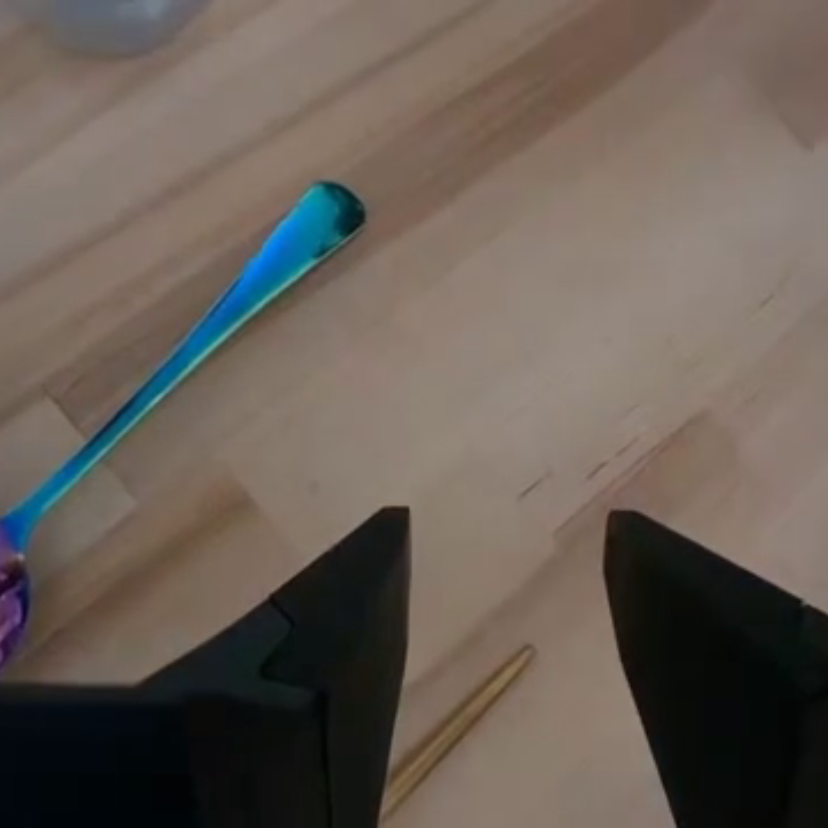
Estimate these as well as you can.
If the gripper closed right now aiming at the loose rainbow spoon at pixel 90,449, on which side of the gripper, from the camera's view, would the loose rainbow spoon at pixel 90,449 be left behind, left or right? -> left
Starting at the middle of the photo, does the path to the loose rainbow spoon at pixel 90,449 head away from or towards the left border? -> towards
